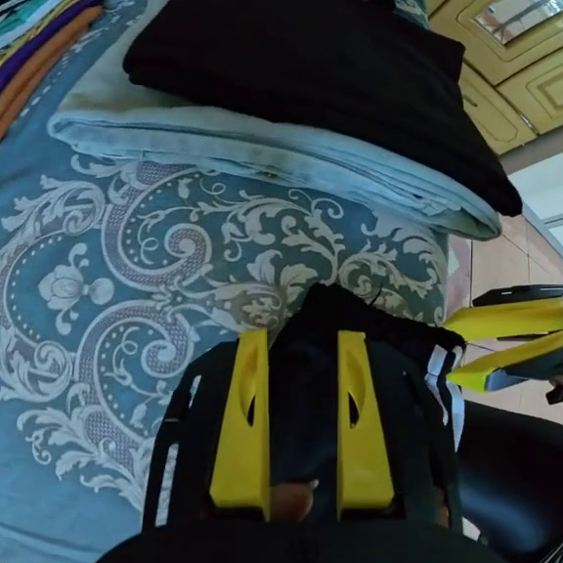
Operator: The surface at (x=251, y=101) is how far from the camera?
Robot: ~28.8 centimetres.
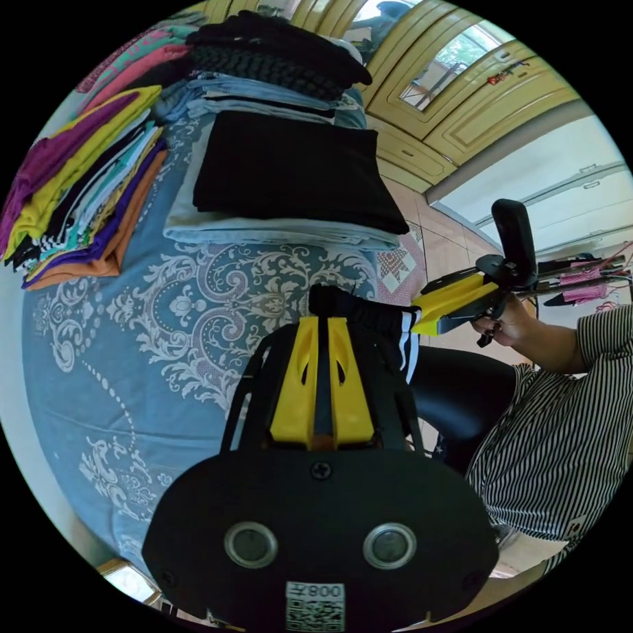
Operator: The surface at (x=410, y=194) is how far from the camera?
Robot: ~201.8 centimetres.
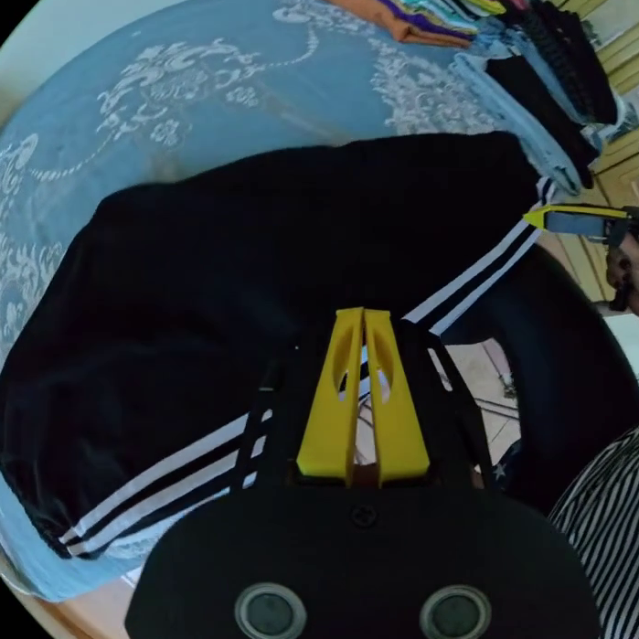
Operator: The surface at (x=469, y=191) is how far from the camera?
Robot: ~45.2 centimetres.
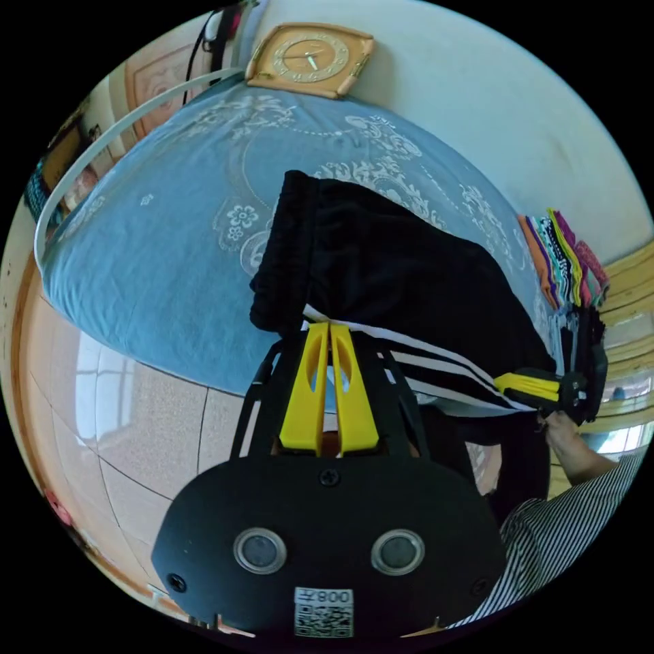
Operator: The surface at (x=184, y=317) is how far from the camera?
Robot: ~28.5 centimetres.
